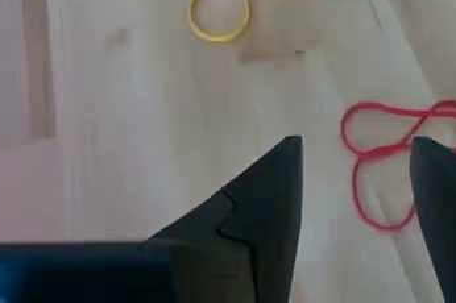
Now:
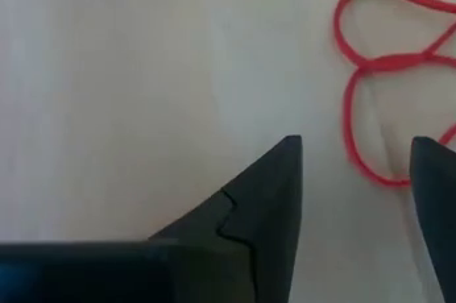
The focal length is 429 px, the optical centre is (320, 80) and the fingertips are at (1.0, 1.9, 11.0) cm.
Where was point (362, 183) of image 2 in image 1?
[365, 230]
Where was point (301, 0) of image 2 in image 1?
[319, 119]
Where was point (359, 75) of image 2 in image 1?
[359, 163]
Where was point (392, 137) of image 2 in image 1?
[384, 200]
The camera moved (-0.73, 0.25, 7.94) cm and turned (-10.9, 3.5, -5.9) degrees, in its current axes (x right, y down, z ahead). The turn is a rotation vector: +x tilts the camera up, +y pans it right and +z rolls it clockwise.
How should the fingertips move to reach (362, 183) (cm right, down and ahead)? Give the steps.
In image 1: (365, 230)
Lens distortion: small
Without the rotation = (365, 230) rotated by (10.9, -3.5, 5.9) degrees = (326, 145)
Shift in y = 145 - 183 = -38 px
Pixels from centre = 145 - 80 = 65 px
Depth = (focal length * move down - pixels from centre * move ahead) / shift = (429 * 0.25 - 65 * 7.94) / (-38) = (107.25 - 516.1) / (-38) = -408.85 / (-38) = 10.8 cm
Right of the camera = (x - centre x) * depth / focal length = (362 - 320) * 10.8 / 429 = 1.1 cm
Down from the camera = (y - centre y) * depth / focal length = (183 - 80) * 10.8 / 429 = 2.6 cm
Offset = (right, down, depth) - fingertips = (1.1, 2.6, 10.8) - (1.0, 1.9, 11.0) = (0.1, 0.7, -0.2) cm
Between the fingers? yes
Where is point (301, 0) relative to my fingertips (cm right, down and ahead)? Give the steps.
In image 1: (319, 119)
Lens distortion: small
Without the rotation = (319, 119) rotated by (10.9, -3.5, 5.9) degrees = (293, 36)
Shift in y = 36 - 0 = 36 px
Pixels from centre = 36 - 80 = -44 px
Depth = (focal length * move down - pixels from centre * move ahead) / shift = (429 * 0.25 - (-44) * 7.94) / 36 = (107.25 - (-349.36)) / 36 = 456.61 / 36 = 12.7 cm
Right of the camera = (x - centre x) * depth / focal length = (301 - 320) * 12.7 / 429 = -0.6 cm
Down from the camera = (y - centre y) * depth / focal length = (0 - 80) * 12.7 / 429 = -2.4 cm
Offset = (right, down, depth) - fingertips = (-0.6, -2.4, 12.7) - (1.0, 1.9, 11.0) = (-1.6, -4.3, 1.7) cm
Between the fingers? no
